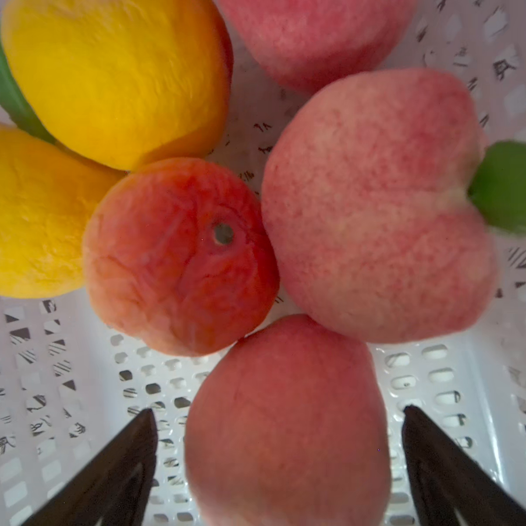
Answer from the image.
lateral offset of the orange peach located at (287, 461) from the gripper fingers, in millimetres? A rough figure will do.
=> 2 millimeters right
